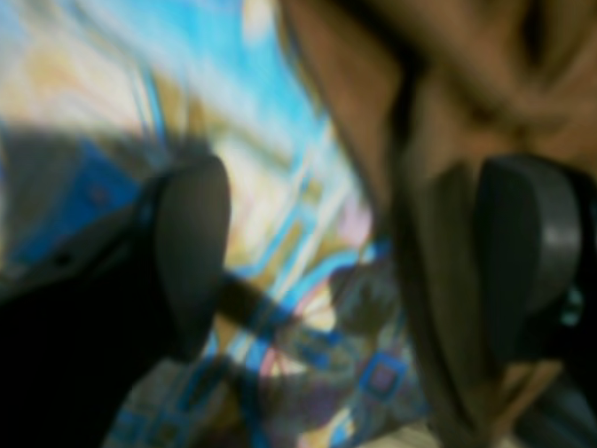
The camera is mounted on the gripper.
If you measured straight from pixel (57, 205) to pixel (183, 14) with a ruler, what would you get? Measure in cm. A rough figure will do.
roughly 5cm
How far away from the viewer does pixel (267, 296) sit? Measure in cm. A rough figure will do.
Depth: 13cm.
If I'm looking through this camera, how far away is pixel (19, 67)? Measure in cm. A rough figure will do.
It's about 11cm away.
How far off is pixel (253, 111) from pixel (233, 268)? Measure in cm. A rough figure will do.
roughly 4cm
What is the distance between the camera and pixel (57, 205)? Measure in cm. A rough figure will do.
Around 11cm.
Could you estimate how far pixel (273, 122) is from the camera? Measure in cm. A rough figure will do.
Around 12cm.
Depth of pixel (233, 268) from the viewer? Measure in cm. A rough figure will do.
It's 13cm away.
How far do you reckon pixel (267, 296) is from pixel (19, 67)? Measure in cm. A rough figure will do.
~7cm
